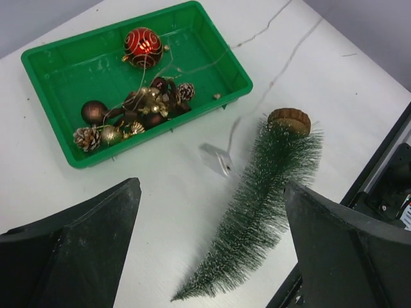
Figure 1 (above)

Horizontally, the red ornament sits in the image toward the left.
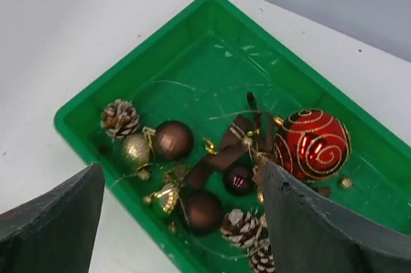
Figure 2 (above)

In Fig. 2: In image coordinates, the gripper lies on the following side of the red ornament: left.
